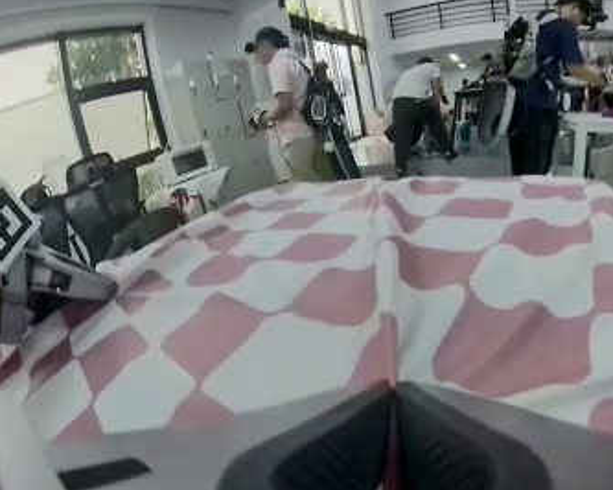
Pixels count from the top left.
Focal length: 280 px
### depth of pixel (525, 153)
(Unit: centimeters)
Depth: 126.2 centimeters.

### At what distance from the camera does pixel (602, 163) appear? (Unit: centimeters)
It's 71.2 centimeters away.

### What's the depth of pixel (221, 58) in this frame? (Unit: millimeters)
Close to 2811 millimeters.

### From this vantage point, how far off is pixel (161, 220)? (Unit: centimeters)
The depth is 160.4 centimeters.

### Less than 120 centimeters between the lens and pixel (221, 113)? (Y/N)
N

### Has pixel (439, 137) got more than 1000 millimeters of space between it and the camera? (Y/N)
Y

